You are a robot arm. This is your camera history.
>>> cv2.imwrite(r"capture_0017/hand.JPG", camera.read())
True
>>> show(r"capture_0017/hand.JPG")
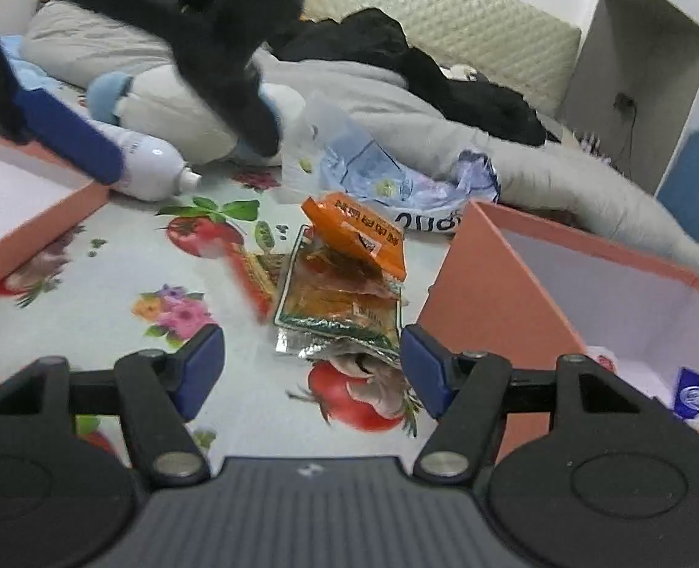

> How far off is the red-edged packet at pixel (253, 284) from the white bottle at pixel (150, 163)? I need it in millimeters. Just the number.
147
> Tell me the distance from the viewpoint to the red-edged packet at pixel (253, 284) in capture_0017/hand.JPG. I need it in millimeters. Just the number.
347
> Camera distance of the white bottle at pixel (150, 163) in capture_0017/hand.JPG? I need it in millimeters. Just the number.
364
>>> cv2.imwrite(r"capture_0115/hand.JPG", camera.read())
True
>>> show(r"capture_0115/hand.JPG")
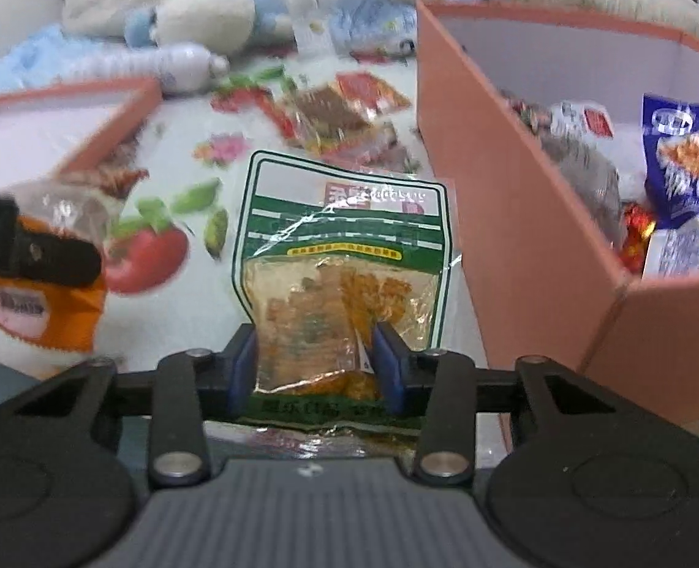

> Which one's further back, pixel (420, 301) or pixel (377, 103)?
pixel (377, 103)
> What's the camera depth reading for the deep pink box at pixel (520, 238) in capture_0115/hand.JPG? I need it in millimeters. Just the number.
172
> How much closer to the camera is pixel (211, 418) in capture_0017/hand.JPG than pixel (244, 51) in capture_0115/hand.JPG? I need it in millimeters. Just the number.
328
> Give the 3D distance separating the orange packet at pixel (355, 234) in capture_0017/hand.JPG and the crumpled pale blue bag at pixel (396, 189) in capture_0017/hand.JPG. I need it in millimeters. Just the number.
218
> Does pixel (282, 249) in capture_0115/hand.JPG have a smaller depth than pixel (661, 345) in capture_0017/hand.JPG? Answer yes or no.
yes
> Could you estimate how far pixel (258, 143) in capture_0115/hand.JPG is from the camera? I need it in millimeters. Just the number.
391
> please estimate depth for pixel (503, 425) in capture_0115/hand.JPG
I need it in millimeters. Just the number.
188
